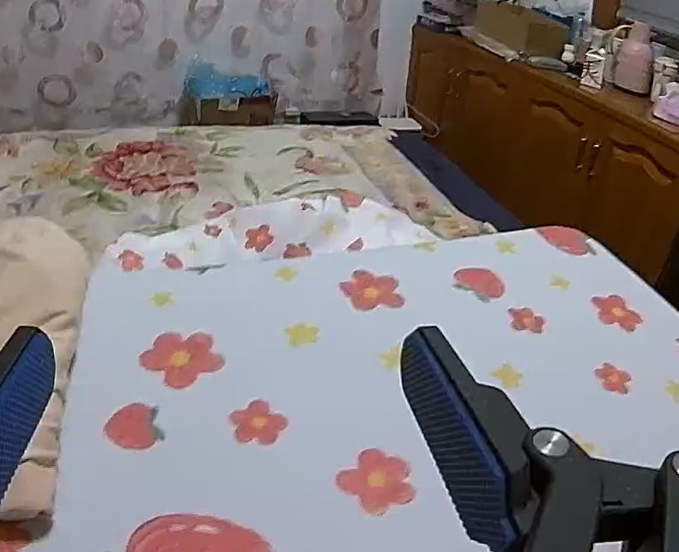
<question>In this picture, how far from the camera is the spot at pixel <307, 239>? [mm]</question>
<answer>868 millimeters</answer>
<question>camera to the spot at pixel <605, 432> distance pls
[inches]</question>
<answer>12.7 inches</answer>
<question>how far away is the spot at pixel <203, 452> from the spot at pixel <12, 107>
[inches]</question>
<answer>77.5 inches</answer>
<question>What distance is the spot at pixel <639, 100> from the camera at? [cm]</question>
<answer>143.3 centimeters</answer>
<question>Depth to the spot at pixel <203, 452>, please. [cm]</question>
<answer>27.6 centimeters</answer>
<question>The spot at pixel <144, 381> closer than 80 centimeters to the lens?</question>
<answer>yep</answer>
